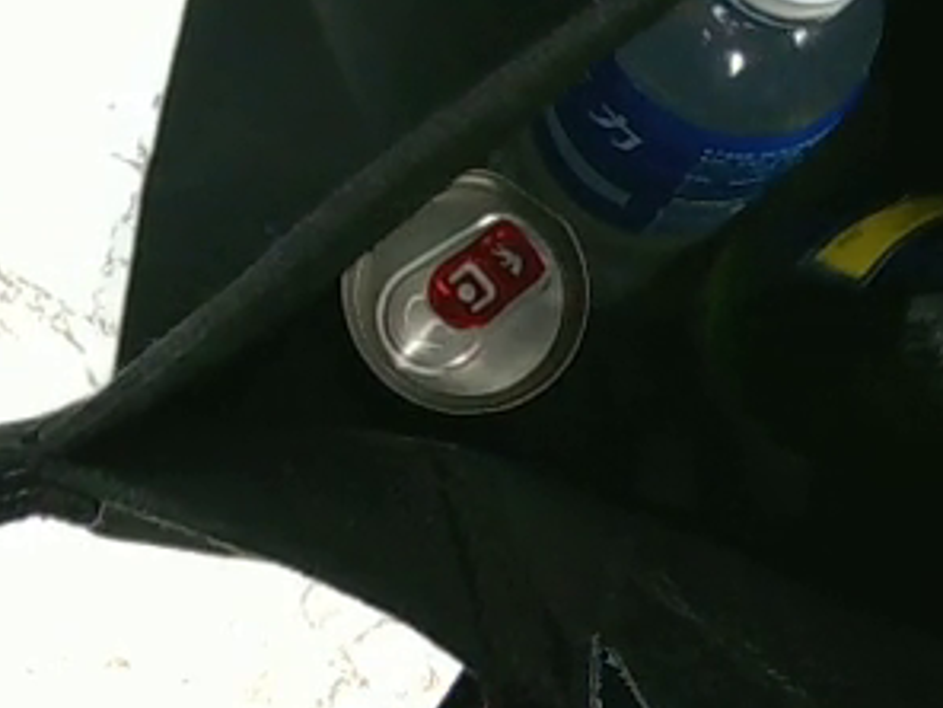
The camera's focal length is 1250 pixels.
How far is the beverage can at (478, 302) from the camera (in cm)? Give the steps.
True span ~ 5.0 cm
Opposite edges: (384, 380), (569, 228)
Apparent span = sqrt((569 - 384)**2 + (380 - 228)**2) = 239 px
Depth = focal length * true span / apparent span = 1250 * 5.0 / 239 = 26.2 cm
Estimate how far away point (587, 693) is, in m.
0.124
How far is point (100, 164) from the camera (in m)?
0.372
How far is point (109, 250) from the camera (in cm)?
37.2
